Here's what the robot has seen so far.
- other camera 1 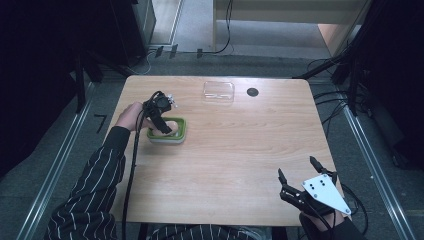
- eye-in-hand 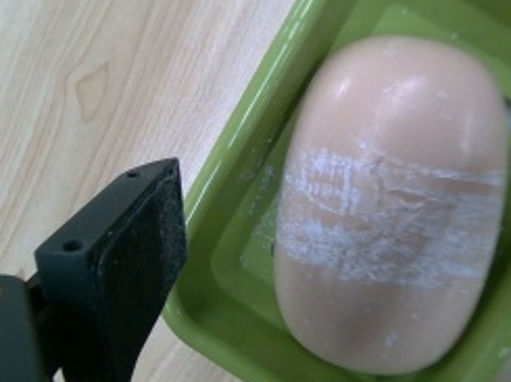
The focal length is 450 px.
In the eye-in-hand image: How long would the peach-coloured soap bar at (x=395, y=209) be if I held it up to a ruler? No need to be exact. ~9 centimetres
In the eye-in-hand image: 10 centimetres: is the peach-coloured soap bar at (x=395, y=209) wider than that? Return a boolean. false
